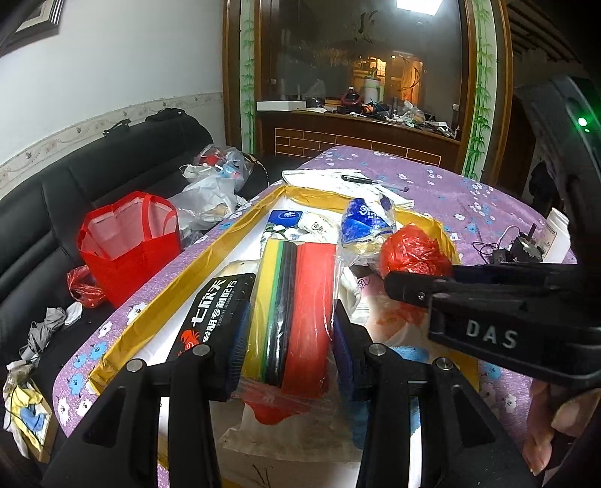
<question>How much more remote from the camera is the spot at (168, 229) than the spot at (234, 235)? (in mm) A rough figure will do.</question>
<answer>Looks like 201 millimeters.</answer>
<question>What is the depth value of the spot at (252, 426)? (in mm) A rough figure will do.</question>
<answer>84 millimeters from the camera.</answer>
<question>How far is the spot at (250, 381) from where the picture was taken? (in mm) A rough figure will do.</question>
<answer>Maybe 93 millimeters.</answer>
